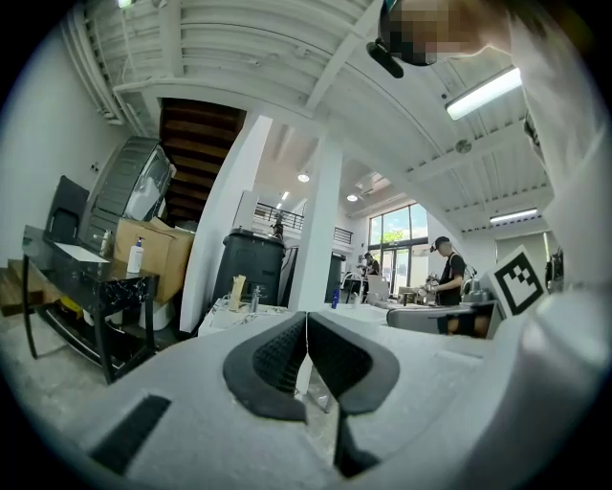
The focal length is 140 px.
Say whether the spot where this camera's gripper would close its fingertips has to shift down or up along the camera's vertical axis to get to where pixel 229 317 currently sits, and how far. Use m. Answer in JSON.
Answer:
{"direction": "down", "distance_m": 0.346}

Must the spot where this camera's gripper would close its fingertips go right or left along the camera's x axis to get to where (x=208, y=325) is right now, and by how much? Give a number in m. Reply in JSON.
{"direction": "left", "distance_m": 0.384}

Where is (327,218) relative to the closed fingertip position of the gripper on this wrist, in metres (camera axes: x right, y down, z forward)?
(0.161, -0.248, 1.080)

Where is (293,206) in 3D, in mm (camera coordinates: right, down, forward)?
(-647, -1644, 6508)

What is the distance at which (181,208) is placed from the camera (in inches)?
91.23

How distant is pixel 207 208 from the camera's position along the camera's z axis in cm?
103.6

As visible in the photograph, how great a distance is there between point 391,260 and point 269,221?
18.361 feet

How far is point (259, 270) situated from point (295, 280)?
0.336 m

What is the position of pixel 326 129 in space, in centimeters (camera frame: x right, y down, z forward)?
(21.7, -126.4, 138.4)

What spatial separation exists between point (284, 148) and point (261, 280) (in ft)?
19.702

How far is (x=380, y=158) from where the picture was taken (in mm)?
1740

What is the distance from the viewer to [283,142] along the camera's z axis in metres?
5.081

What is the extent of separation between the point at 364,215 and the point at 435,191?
16.083 ft

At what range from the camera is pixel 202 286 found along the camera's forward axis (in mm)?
1096

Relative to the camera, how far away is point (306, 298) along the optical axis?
1.030 metres

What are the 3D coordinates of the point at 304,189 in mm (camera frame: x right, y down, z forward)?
(-122, -2450, 6457)

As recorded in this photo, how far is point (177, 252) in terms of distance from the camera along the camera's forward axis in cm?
79.9

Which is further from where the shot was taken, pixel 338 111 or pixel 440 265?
pixel 440 265

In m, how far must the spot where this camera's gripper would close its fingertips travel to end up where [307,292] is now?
0.982

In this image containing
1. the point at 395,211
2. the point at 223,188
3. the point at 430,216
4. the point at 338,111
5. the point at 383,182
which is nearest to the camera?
the point at 223,188

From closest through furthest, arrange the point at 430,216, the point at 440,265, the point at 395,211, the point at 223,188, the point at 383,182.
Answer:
the point at 223,188 → the point at 440,265 → the point at 430,216 → the point at 383,182 → the point at 395,211

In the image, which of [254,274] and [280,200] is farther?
[280,200]

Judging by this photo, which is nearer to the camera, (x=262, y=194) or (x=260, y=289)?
(x=260, y=289)

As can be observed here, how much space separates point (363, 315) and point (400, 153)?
2.235 metres

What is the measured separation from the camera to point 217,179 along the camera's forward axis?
108.5 centimetres

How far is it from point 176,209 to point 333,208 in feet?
10.133

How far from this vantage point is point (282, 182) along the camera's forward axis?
6.078 m
